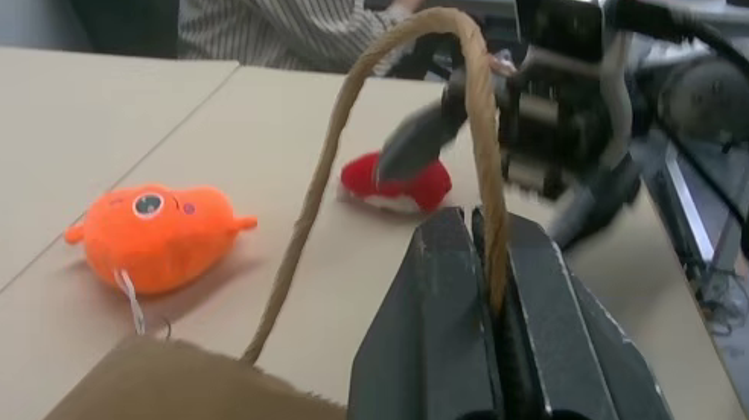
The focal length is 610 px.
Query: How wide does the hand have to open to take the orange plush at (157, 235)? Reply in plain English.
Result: About 81 millimetres.
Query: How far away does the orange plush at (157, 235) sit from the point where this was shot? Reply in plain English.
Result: The depth is 350 millimetres.
